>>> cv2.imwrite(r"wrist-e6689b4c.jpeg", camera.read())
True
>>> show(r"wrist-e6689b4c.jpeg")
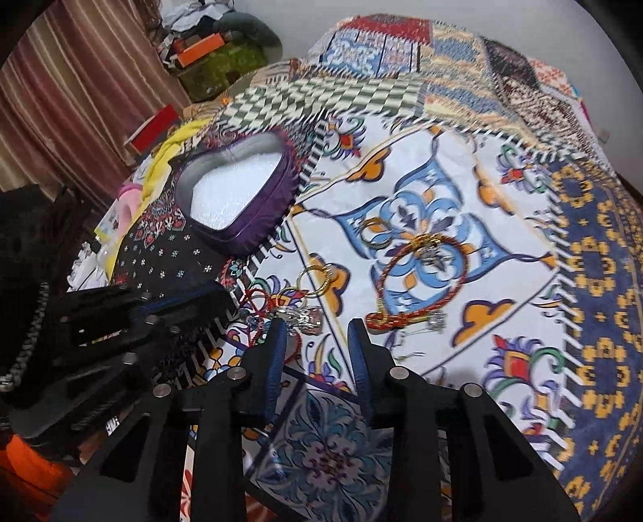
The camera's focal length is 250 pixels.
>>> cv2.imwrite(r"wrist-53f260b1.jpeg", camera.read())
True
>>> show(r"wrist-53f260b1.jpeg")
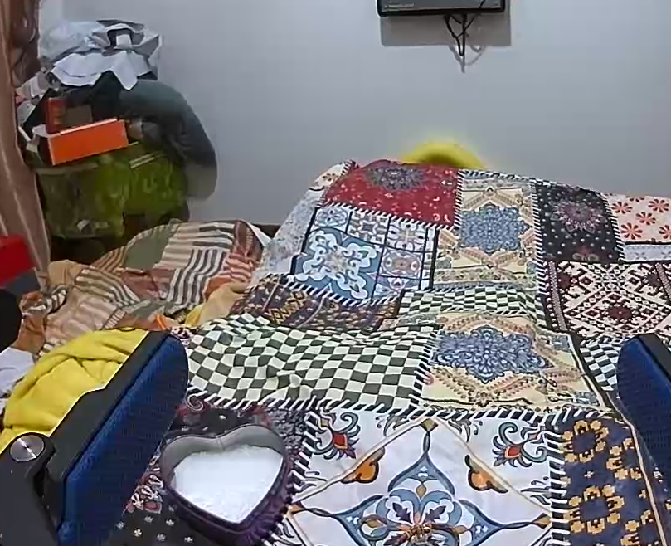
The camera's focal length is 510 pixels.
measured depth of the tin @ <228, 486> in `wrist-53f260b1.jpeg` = 14.1 in
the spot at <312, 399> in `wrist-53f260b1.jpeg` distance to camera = 17.5 in
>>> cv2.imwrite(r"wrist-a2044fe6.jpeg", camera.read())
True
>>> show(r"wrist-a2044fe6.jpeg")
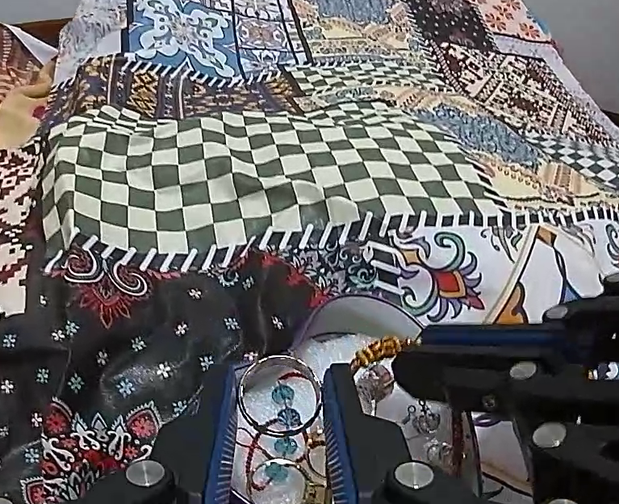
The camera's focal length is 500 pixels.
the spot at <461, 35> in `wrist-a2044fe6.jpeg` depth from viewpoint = 25.7 in
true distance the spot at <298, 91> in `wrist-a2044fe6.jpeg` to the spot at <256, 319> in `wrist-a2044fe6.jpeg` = 12.2 in
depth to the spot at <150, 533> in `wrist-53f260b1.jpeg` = 12.9 in
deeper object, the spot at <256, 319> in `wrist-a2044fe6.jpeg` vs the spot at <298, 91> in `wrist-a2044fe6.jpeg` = the spot at <298, 91> in `wrist-a2044fe6.jpeg`
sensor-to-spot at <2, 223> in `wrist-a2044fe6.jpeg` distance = 9.4 in
